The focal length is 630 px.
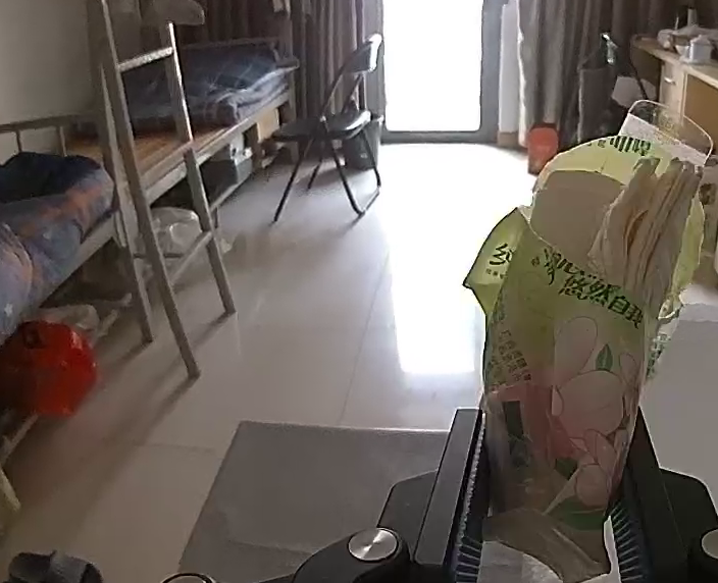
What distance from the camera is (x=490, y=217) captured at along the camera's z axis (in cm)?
272.0

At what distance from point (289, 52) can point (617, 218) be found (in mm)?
3567

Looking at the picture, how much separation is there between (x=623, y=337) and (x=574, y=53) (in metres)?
3.586

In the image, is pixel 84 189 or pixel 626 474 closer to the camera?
pixel 626 474

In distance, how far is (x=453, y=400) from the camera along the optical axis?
5.393 feet

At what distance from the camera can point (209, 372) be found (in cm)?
184.1

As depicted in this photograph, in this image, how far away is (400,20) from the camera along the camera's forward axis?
11.535 ft

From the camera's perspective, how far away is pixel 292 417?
1637 mm

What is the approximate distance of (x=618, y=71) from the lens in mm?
2839

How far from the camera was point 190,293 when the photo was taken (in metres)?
2.284

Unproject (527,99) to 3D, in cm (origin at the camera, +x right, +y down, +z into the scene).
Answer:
(93.1, -110.2, 337.8)

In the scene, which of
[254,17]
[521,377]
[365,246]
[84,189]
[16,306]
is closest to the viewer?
[521,377]

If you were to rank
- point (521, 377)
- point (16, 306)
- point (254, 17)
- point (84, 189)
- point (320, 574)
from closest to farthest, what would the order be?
point (320, 574), point (521, 377), point (16, 306), point (84, 189), point (254, 17)

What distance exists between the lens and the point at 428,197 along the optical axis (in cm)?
298.3

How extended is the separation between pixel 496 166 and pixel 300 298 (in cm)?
161.4

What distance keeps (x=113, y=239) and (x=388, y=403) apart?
0.948 metres

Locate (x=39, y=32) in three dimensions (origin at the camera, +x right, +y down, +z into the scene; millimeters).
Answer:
(-1623, -1158, 2558)

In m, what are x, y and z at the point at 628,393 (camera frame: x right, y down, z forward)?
(0.041, 0.016, 0.089)

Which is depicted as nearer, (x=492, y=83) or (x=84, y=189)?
(x=84, y=189)

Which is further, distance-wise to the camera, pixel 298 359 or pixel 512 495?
pixel 298 359

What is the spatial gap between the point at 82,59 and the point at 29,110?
518mm

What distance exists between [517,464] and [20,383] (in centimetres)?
175.3

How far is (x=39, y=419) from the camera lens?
165.4 cm
